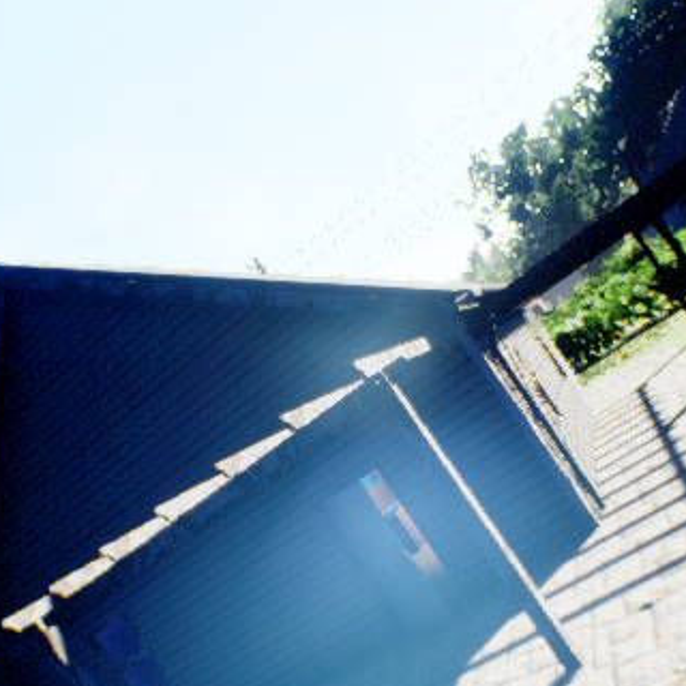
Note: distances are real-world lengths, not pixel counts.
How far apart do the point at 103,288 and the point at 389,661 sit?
21.2ft

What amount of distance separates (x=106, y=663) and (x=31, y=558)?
216cm

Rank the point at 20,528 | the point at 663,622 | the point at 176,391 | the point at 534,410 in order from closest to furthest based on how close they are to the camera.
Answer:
1. the point at 663,622
2. the point at 534,410
3. the point at 176,391
4. the point at 20,528

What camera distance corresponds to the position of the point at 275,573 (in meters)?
9.92

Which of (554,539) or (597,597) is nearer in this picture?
(597,597)

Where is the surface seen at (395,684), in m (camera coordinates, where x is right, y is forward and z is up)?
(0.64, 7.70, -4.11)

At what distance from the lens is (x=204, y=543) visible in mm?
10278

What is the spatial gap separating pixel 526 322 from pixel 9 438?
422 inches

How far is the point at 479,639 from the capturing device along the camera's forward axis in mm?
7364

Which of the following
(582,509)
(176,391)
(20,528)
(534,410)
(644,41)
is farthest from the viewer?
(644,41)

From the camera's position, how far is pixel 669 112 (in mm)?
57568

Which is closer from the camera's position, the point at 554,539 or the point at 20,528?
the point at 554,539

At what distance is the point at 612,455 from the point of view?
1116cm

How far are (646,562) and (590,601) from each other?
679mm

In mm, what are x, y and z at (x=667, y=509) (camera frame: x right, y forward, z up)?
(3716, 7432, -1927)

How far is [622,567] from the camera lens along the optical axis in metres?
6.74

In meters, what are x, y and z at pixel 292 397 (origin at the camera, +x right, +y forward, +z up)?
(-0.67, 9.60, -0.83)

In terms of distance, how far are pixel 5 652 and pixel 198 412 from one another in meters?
3.91

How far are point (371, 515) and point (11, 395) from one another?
6.29 m

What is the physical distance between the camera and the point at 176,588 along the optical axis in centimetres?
1052

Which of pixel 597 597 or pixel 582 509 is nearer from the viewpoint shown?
pixel 597 597

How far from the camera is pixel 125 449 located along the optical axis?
1060 cm

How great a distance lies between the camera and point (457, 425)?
8845 millimetres
